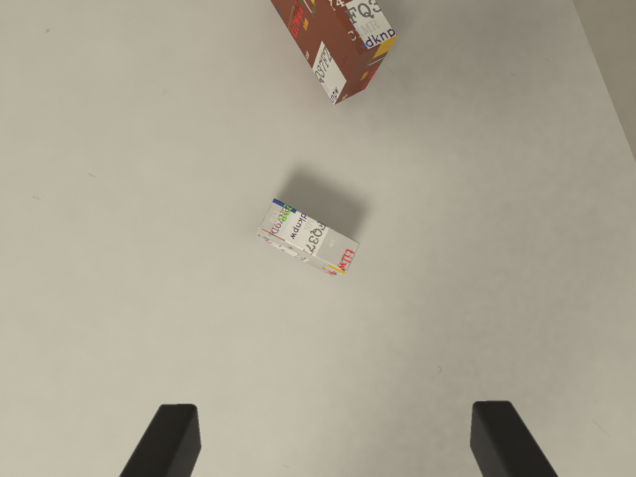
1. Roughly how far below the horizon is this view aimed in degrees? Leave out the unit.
77
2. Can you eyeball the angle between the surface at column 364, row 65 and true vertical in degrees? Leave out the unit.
0
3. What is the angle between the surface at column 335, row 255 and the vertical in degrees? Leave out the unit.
90
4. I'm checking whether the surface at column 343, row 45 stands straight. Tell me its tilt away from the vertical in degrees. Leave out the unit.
0
